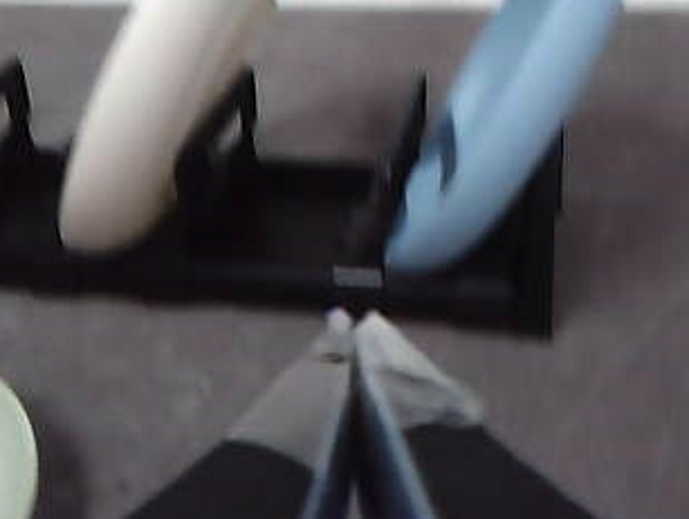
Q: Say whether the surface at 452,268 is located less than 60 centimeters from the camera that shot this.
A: yes
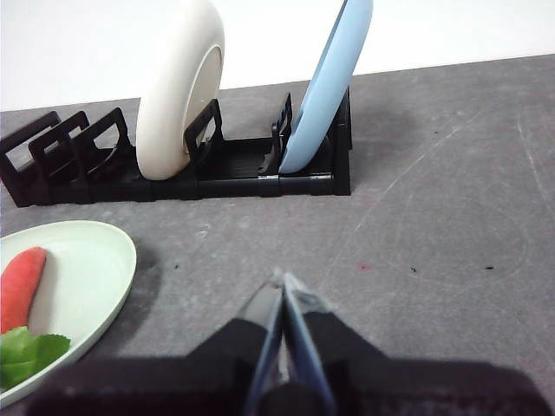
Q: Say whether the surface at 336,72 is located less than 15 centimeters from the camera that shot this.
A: no
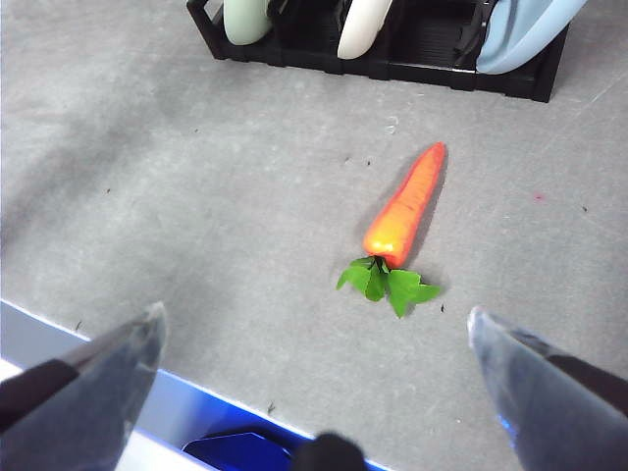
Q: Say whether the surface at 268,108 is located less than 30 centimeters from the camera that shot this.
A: no
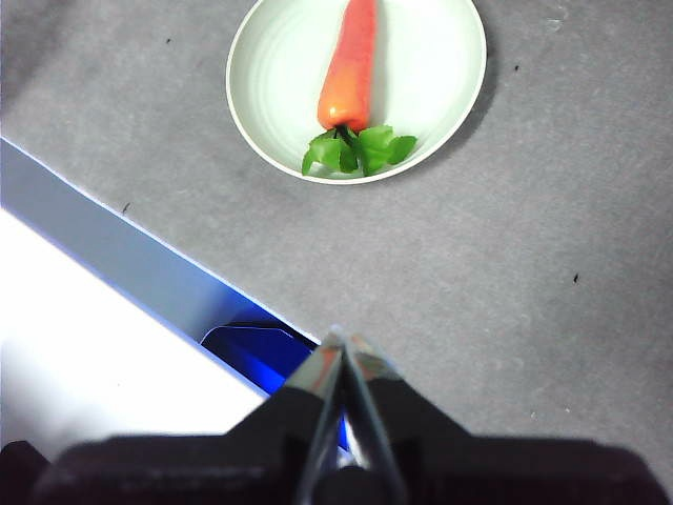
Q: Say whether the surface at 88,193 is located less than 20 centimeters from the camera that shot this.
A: no
